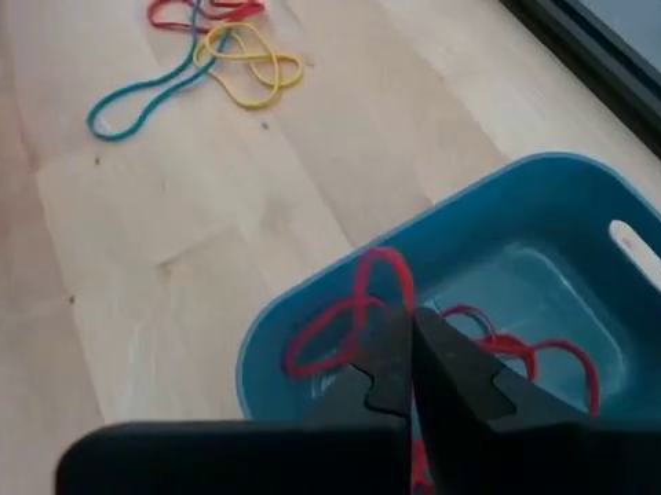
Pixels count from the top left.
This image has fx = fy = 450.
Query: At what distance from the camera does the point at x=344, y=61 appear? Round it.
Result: 28 cm
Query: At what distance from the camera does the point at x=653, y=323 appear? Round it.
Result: 16 cm
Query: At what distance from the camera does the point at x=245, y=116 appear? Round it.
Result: 27 cm
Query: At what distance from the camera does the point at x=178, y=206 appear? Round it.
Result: 25 cm
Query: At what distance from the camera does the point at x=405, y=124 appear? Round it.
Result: 25 cm
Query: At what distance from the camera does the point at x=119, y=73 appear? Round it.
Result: 30 cm
